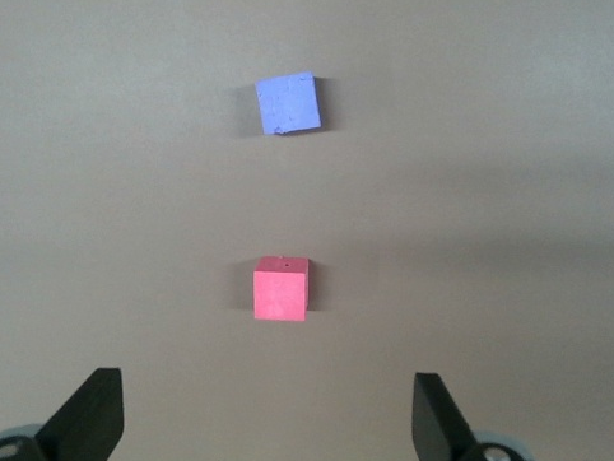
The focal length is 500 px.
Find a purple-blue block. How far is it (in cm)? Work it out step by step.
Position in the image: (288, 103)
Edge pixels: (260, 108), (317, 99)
Size in pixels = √((317 - 260)² + (108 - 99)²) = 58 px
Physical size ≈ 6.1 cm
Distance = focal length · physical size / size in pixels = 500 · 6.1 / 58 = 52.6 cm
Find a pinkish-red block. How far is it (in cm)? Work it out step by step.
Position in the image: (279, 278)
Edge pixels: (280, 256), (280, 320)
Size in pixels = 320 - 256 = 64 px
Physical size ≈ 7.8 cm
Distance = focal length · physical size / size in pixels = 500 · 7.8 / 64 = 60.9 cm
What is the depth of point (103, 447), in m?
0.136
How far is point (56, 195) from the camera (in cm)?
62.7
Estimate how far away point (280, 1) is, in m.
0.566
